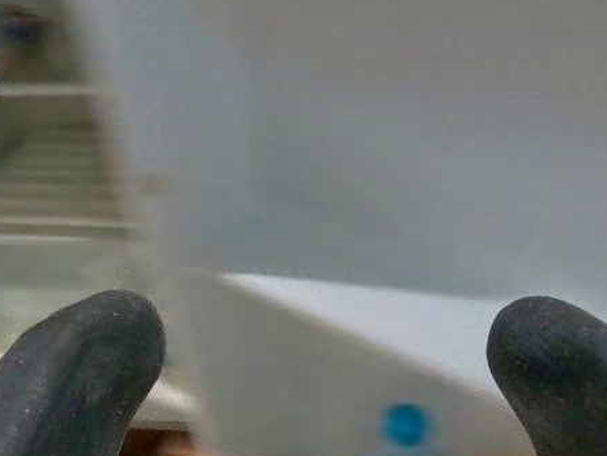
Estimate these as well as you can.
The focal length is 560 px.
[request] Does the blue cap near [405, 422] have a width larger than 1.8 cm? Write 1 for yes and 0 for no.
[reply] 1
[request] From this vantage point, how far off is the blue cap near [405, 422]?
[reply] The blue cap near [405, 422] sits 40.2 cm from the camera.
